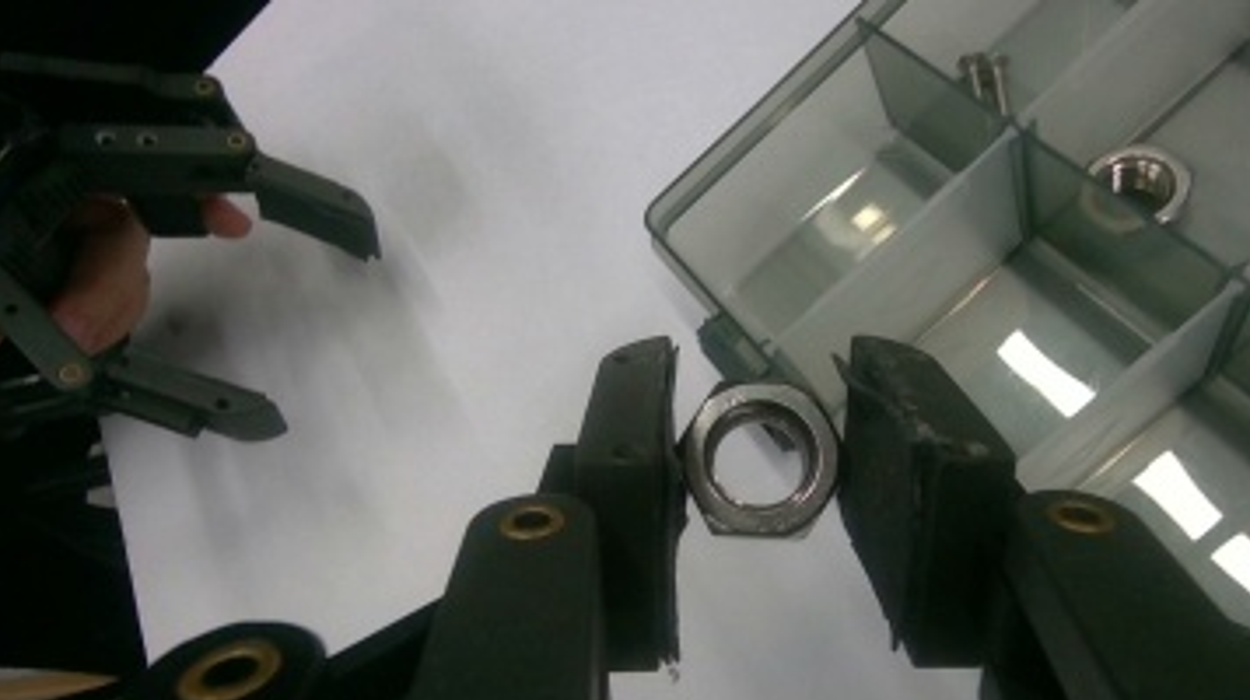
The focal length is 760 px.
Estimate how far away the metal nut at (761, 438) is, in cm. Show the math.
Actual span ≈ 1.8 cm
Edge pixels: (761, 386), (761, 533)
Span in pixels = 533 - 386 = 147 px
Distance = focal length × actual span / span in pixels = 760 × 1.8 / 147 = 9.3 cm
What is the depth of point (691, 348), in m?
0.206
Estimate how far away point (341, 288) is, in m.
0.284
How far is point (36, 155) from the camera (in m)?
0.210
